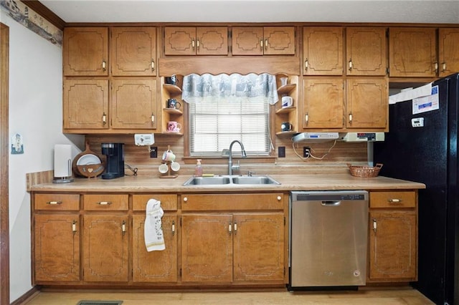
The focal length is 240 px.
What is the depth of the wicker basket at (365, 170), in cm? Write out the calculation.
Endpoints: (347, 166), (382, 166)
Real size ≈ 36.3 cm
Size in the image = 382 - 347 = 35 px
Depth = focal length × real size / size in the image = 240 × 36.3 / 35 = 248.9 cm
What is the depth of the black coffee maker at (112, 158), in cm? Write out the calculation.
Endpoints: (112, 142), (113, 178)
Real size ≈ 37.0 cm
Size in the image = √((113 - 112)² + (178 - 142)²) = 36 px
Depth = focal length × real size / size in the image = 240 × 37.0 / 36 = 246.7 cm
